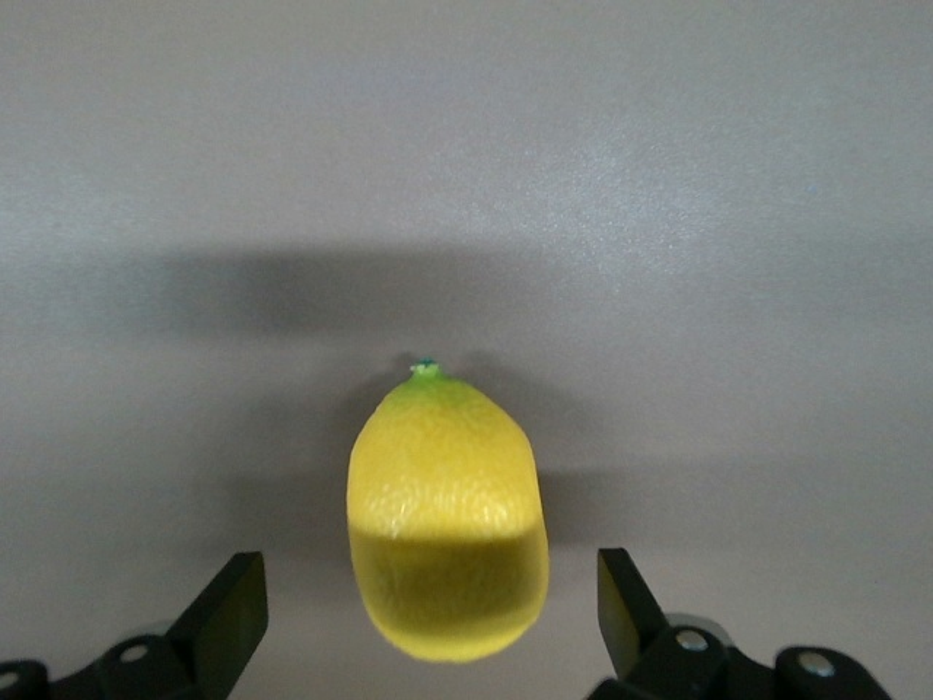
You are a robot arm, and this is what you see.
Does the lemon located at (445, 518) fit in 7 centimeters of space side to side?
yes

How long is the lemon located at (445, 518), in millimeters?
The longest visible dimension of the lemon located at (445, 518) is 87 millimeters.

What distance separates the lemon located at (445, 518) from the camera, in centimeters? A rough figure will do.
The distance from the camera to the lemon located at (445, 518) is 14 centimeters.

